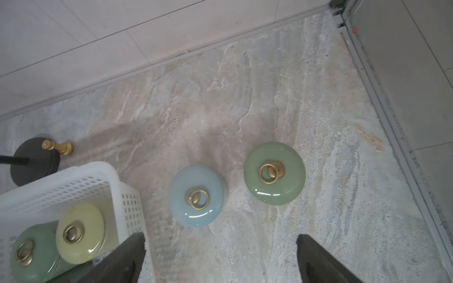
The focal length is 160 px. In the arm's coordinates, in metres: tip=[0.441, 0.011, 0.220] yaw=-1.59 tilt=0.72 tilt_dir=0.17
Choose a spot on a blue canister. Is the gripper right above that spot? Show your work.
Blue canister: at (199, 186)
Where the gripper would land: (239, 206)
Error right in the image ≈ -0.049 m
Error up in the image ≈ 0.031 m
Image right, in the arm's axes = (cos(yaw), sin(yaw)) = (cos(-1.59), sin(-1.59)) = (-0.019, -1.000)
Image up, in the arm's axes = (-sin(yaw), cos(yaw)) = (1.000, -0.019)
Move = error right × image right + error up × image up = -0.049 × (-0.019, -1.000) + 0.031 × (1.000, -0.019) = (0.032, 0.048) m
Goal = tip + move = (0.441, 0.011) + (0.032, 0.048) = (0.473, 0.059) m
Distance to move = √(0.032² + 0.048²) = 0.058 m
Lined up (within 0.02 m)? 0.058 ≥ 0.02, so no
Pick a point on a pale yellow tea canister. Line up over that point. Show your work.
Pale yellow tea canister: at (85, 235)
Where the gripper would land: (239, 206)
Error right in the image ≈ -0.207 m
Error up in the image ≈ -0.032 m
Image right, in the arm's axes = (cos(yaw), sin(yaw)) = (cos(-1.59), sin(-1.59)) = (-0.019, -1.000)
Image up, in the arm's axes = (-sin(yaw), cos(yaw)) = (1.000, -0.019)
Move = error right × image right + error up × image up = -0.207 × (-0.019, -1.000) + (-0.032) × (1.000, -0.019) = (-0.028, 0.208) m
Goal = tip + move = (0.441, 0.011) + (-0.028, 0.208) = (0.413, 0.219) m
Distance to move = √((-0.028)² + 0.208²) = 0.210 m
Already lined up (within 0.02 m)? 0.210 ≥ 0.02, so no
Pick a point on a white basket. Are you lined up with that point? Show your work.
White basket: at (36, 203)
Where the gripper would land: (239, 206)
Error right in the image ≈ -0.325 m
Error up in the image ≈ 0.004 m
Image right, in the arm's axes = (cos(yaw), sin(yaw)) = (cos(-1.59), sin(-1.59)) = (-0.019, -1.000)
Image up, in the arm's axes = (-sin(yaw), cos(yaw)) = (1.000, -0.019)
Move = error right × image right + error up × image up = -0.325 × (-0.019, -1.000) + 0.004 × (1.000, -0.019) = (0.010, 0.325) m
Goal = tip + move = (0.441, 0.011) + (0.010, 0.325) = (0.451, 0.336) m
Distance to move = √(0.010² + 0.325²) = 0.325 m
Lined up (within 0.02 m)? 0.325 ≥ 0.02, so no
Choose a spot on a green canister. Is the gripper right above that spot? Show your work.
Green canister: at (36, 262)
Where the gripper would land: (239, 206)
Error right in the image ≈ -0.294 m
Error up in the image ≈ -0.074 m
Image right, in the arm's axes = (cos(yaw), sin(yaw)) = (cos(-1.59), sin(-1.59)) = (-0.019, -1.000)
Image up, in the arm's axes = (-sin(yaw), cos(yaw)) = (1.000, -0.019)
Move = error right × image right + error up × image up = -0.294 × (-0.019, -1.000) + (-0.074) × (1.000, -0.019) = (-0.068, 0.295) m
Goal = tip + move = (0.441, 0.011) + (-0.068, 0.295) = (0.373, 0.306) m
Distance to move = √((-0.068)² + 0.295²) = 0.303 m
Lined up (within 0.02 m)? 0.303 ≥ 0.02, so no
